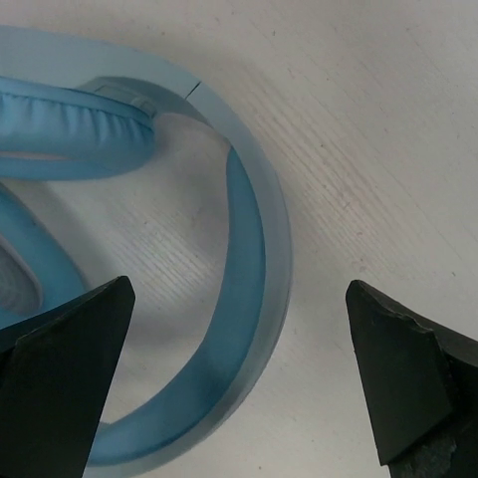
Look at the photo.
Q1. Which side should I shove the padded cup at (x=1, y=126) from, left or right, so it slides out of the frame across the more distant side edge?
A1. left

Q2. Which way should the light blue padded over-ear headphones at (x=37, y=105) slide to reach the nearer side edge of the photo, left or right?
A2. left

